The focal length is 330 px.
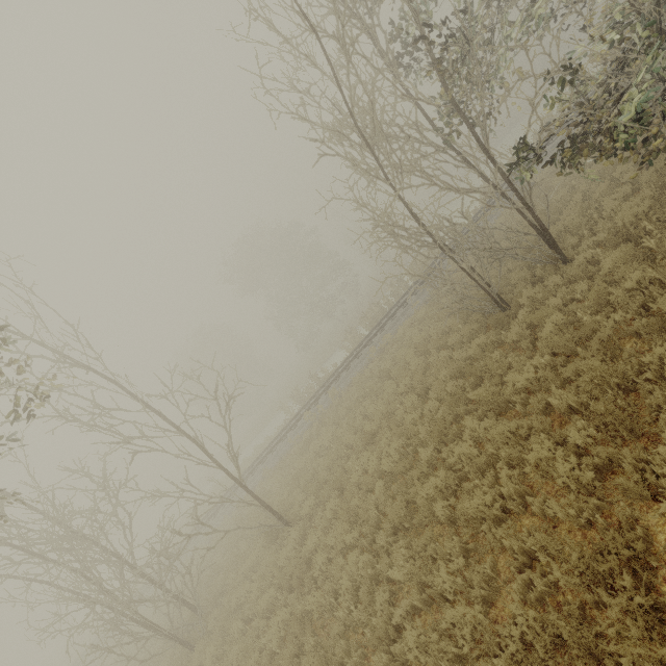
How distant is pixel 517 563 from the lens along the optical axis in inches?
180

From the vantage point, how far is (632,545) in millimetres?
3469

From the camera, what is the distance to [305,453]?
1586 centimetres

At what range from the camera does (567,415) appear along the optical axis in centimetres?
585

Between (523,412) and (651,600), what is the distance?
357 centimetres

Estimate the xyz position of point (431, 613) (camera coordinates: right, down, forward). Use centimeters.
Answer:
(157, 448, 532)

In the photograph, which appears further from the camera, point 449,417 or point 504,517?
point 449,417

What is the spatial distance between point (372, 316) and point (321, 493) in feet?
52.3

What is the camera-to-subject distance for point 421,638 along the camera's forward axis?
464 centimetres

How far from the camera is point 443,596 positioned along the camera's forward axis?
520 centimetres

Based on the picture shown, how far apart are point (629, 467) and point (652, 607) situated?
1475mm

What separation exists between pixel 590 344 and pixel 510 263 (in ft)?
23.0

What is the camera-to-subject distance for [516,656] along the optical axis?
3941 mm

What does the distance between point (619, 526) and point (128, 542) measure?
1398 cm

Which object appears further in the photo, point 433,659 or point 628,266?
point 628,266

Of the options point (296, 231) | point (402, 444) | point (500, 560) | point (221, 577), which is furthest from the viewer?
point (296, 231)

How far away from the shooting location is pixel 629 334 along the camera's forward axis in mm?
5906

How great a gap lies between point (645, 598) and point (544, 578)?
1464 mm

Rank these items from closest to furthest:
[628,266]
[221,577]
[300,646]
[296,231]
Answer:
1. [628,266]
2. [300,646]
3. [221,577]
4. [296,231]

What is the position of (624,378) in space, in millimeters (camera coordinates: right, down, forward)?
(4486, 696, 5117)

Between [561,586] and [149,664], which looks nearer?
[561,586]

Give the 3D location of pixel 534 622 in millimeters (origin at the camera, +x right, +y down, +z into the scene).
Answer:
(2248, 3235, 3717)
